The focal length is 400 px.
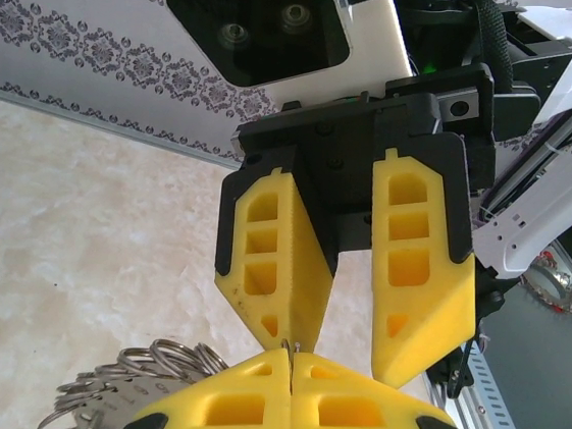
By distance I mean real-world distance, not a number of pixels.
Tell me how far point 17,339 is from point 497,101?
411 mm

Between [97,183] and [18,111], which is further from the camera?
[18,111]

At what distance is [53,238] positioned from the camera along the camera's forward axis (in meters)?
0.43

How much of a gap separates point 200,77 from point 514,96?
53.0 centimetres

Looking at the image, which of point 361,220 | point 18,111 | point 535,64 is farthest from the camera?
point 18,111

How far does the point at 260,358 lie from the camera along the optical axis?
0.279 ft

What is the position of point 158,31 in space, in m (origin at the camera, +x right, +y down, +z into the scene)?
(-0.187, -0.269, 0.593)

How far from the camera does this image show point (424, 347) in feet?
0.33

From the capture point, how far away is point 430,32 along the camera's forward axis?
0.20 m

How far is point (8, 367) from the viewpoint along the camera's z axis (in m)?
0.33

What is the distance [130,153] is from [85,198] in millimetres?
117

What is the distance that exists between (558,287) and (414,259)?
2.931ft

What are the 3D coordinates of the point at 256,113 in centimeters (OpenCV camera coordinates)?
(-5.0, -17.2, 69.3)

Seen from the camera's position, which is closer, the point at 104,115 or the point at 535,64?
the point at 535,64

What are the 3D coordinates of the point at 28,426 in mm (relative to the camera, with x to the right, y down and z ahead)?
(-204, 167, 310)

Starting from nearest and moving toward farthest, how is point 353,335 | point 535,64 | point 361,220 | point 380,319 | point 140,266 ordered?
point 380,319 < point 361,220 < point 535,64 < point 140,266 < point 353,335

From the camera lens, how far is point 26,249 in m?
0.41

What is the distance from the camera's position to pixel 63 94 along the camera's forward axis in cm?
64.6

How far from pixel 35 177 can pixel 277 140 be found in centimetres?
44.8

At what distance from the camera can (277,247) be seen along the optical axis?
12.2 centimetres

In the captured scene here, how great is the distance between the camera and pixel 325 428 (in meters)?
0.06

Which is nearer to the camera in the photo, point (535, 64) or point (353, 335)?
point (535, 64)

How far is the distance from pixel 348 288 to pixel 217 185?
247 mm
